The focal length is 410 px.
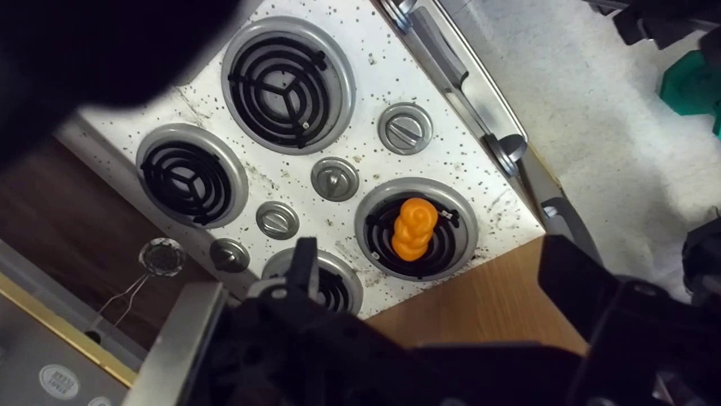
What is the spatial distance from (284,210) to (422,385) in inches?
16.67

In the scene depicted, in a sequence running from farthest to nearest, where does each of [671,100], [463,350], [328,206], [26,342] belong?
[671,100] → [328,206] → [26,342] → [463,350]

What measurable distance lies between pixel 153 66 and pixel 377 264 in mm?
318

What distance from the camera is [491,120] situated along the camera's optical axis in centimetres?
51.8

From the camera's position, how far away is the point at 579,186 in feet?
3.213

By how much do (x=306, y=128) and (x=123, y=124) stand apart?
0.223 meters

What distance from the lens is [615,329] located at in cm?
9.2

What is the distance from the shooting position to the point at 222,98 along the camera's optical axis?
1.414ft

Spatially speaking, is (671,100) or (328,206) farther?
(671,100)

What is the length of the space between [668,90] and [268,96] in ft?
2.786

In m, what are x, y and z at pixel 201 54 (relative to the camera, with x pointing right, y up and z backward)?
(-0.157, 0.148, -0.408)

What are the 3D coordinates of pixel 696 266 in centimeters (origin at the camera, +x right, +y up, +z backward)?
(62.2, -11.5, -76.8)

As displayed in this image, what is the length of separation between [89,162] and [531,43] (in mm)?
820

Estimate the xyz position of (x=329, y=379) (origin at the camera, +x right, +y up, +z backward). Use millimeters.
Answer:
(-8, -42, -99)

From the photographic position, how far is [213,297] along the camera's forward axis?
10.8 centimetres

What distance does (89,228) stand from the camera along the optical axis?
0.478m

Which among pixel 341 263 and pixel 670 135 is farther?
pixel 670 135

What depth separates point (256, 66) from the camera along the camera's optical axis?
15.63 inches

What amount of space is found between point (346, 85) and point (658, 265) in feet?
3.427

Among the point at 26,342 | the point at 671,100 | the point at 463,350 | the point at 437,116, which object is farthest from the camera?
the point at 671,100

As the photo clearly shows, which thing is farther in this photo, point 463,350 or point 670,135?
point 670,135

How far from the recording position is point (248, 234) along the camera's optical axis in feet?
1.693

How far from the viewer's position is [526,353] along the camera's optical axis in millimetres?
93
